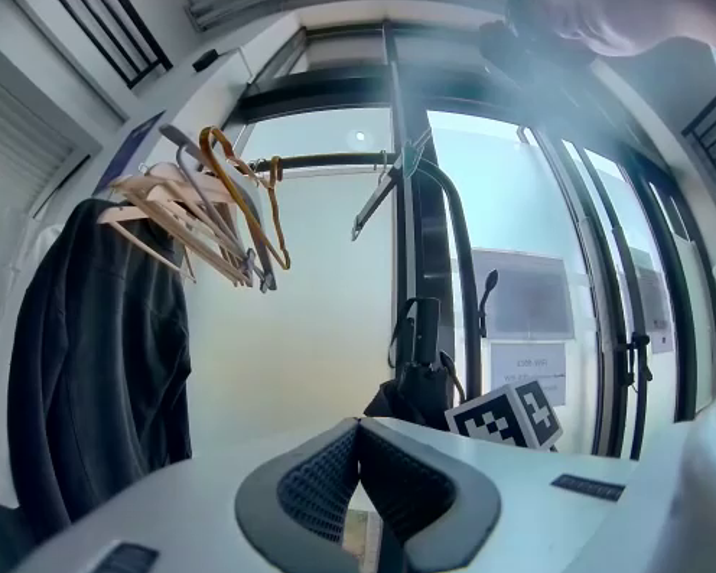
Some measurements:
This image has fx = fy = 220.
Which is closest to the camera between the surface at (249, 254) and the surface at (503, 335)? Use a full sentence.
Answer:
Looking at the surface at (249, 254) and the surface at (503, 335), the camera sits closer to the surface at (249, 254).
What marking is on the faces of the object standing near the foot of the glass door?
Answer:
Its faces have blocky black-and-white square patterns, like printed fiducial markers.
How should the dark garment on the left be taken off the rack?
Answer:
Hold its hanger near the hook and lift it clear of the rail, taking care not to knock the other hangers.
Need to know the nearer one: the surface at (417, 439) or the surface at (212, 378). Use a full sentence.
Answer:
For the surface at (417, 439) versus the surface at (212, 378), closer to the camera is the surface at (417, 439).
Which one is less deep in the scene, the surface at (279, 381) or the umbrella at (415, 362)? Use a full sentence.
Answer:
In the comparison between the surface at (279, 381) and the umbrella at (415, 362), the closer to the camera is the umbrella at (415, 362).
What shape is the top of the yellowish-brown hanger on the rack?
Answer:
A curved hook
